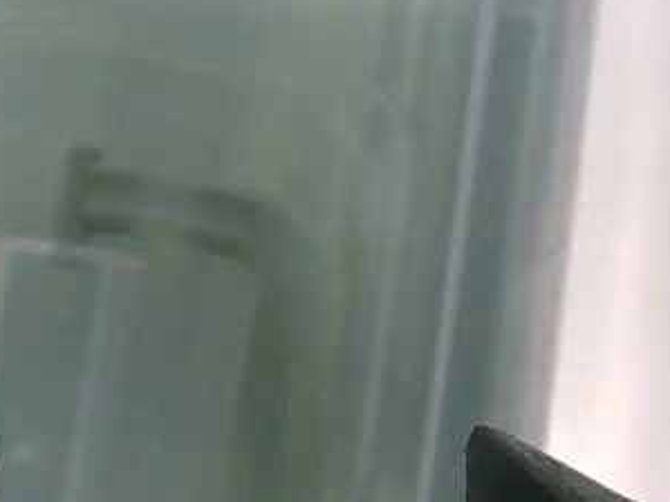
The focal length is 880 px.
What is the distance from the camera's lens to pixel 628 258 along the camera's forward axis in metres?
0.398

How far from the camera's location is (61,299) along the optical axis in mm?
185

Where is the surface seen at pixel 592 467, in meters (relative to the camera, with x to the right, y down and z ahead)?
(0.107, 0.090, 0.379)

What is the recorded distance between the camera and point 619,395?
1.263 feet

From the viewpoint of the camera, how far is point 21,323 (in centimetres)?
18.1

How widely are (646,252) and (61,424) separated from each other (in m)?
0.292

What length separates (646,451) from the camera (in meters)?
0.380

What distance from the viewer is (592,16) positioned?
0.422m

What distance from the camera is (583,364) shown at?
1.273 feet

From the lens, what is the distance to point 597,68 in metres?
0.417

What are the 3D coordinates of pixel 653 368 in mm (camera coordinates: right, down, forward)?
(132, 50, 387)

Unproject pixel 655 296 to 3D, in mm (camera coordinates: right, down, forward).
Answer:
(134, 21, 394)

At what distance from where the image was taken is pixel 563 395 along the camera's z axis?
38.5 cm
